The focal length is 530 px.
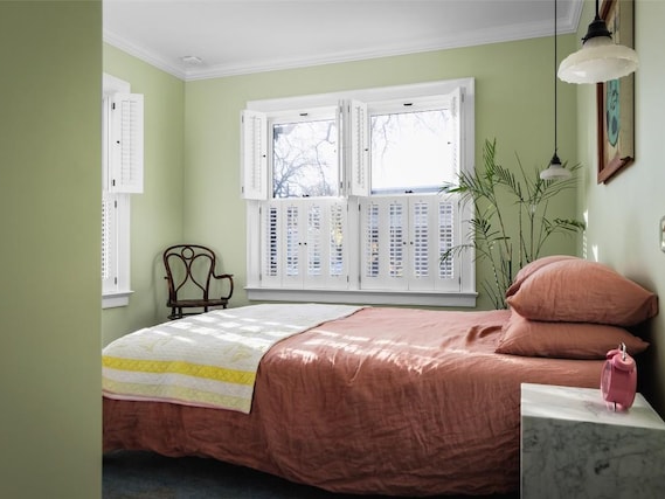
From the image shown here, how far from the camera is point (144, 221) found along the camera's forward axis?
461 cm

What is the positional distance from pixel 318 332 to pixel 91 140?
5.36 ft

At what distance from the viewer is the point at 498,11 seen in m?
3.80

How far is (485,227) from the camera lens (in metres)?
4.09

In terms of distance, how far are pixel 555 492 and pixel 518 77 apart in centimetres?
349

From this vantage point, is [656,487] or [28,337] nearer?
[28,337]

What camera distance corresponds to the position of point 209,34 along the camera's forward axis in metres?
4.25

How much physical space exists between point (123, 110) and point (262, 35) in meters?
1.26

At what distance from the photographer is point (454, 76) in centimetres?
426

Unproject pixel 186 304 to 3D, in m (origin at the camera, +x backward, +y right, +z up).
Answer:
(-4.47, -1.23, -0.46)

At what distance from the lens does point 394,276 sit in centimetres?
443

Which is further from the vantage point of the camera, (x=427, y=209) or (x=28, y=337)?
(x=427, y=209)

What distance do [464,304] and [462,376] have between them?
8.10ft

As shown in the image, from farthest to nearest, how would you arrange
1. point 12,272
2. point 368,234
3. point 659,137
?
point 368,234
point 659,137
point 12,272

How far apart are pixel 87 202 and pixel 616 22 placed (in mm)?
2232

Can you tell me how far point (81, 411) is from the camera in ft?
3.37

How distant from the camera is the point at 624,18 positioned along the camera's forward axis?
2055 millimetres

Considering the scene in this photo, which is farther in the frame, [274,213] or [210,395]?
[274,213]

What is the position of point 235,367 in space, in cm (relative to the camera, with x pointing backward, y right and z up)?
(-212, -39, -47)

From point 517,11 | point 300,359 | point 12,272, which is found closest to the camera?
point 12,272

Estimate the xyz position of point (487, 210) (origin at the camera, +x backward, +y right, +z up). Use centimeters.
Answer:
(-415, 123, 31)

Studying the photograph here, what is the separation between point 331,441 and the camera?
1.94 metres

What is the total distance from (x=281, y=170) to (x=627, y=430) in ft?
12.9
